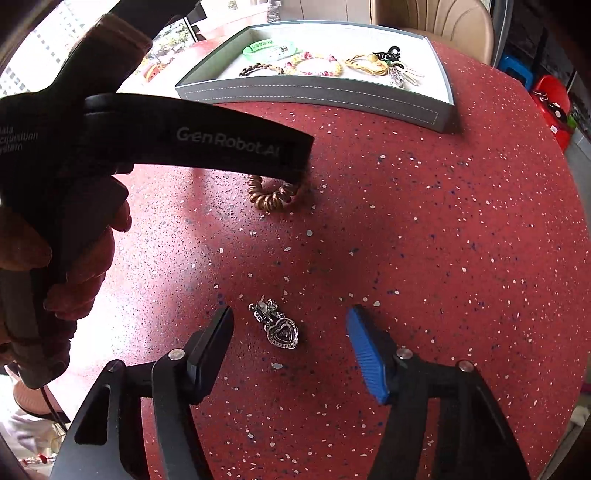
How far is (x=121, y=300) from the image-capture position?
0.520ft

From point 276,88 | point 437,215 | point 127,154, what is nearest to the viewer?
point 127,154

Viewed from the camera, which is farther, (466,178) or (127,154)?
(466,178)

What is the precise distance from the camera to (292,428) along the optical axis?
111 mm

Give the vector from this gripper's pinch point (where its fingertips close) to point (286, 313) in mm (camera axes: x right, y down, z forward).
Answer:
(-3, 1, 5)

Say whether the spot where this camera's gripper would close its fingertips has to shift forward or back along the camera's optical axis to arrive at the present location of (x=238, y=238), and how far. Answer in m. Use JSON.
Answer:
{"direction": "forward", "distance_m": 0.025}

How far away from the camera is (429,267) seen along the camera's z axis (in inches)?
4.98

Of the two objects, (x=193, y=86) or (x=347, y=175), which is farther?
(x=193, y=86)

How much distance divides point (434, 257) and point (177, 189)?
210 millimetres

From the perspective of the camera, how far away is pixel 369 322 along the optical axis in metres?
0.096

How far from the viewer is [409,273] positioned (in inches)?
5.04

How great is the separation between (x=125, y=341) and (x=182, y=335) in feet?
0.225

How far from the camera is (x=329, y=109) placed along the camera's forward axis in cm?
17.9

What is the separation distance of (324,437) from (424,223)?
0.156 m

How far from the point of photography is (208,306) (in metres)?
0.144

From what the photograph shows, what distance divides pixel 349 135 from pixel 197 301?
0.174m

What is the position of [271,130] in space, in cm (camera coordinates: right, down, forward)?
(-0.6, -4.2, 7.1)

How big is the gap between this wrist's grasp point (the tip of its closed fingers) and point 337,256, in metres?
0.046

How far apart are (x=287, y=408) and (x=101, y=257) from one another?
0.133 metres

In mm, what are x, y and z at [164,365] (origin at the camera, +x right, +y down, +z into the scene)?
(-44, 40, 64)

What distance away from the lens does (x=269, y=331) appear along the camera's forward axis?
0.132 meters

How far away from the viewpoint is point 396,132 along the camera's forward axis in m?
0.161

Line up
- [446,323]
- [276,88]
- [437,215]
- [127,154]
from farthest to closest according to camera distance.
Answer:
[276,88]
[437,215]
[446,323]
[127,154]

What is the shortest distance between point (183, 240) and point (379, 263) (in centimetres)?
14.2

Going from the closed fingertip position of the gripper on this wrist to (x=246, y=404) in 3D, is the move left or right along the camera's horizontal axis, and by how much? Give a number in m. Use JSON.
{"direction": "left", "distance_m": 0.029}

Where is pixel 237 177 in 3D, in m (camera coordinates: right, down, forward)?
(-0.041, -0.060, 0.170)

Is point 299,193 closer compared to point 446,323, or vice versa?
point 446,323
